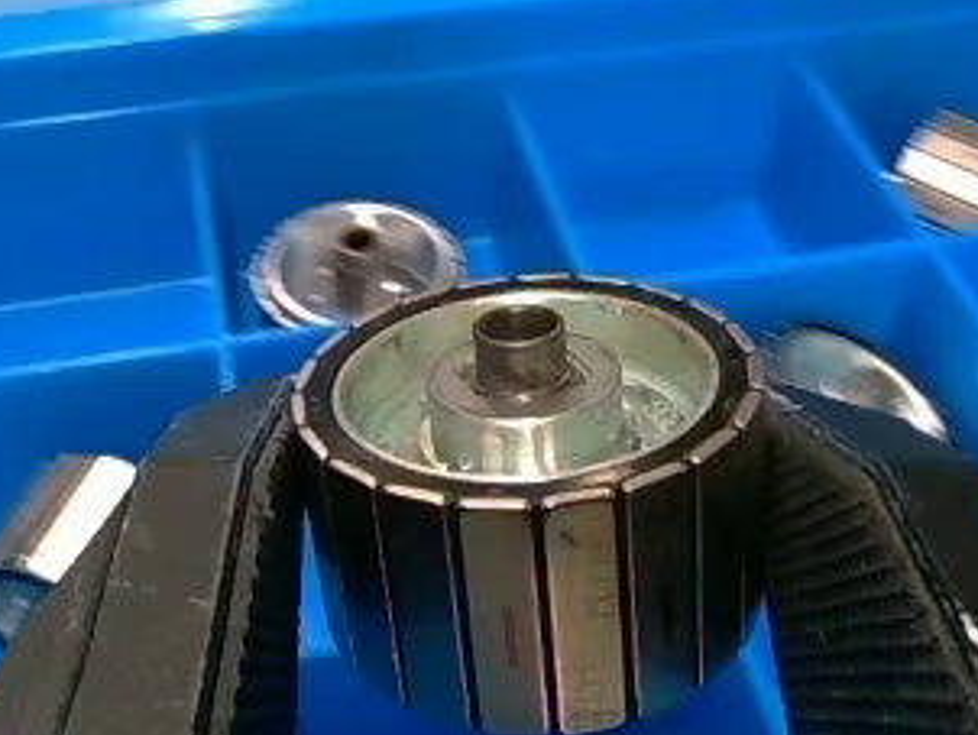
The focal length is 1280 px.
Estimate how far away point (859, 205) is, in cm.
20.7
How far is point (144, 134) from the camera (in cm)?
20.3
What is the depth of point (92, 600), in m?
0.07
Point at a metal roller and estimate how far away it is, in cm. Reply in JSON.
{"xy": [539, 448], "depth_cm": 8.5}
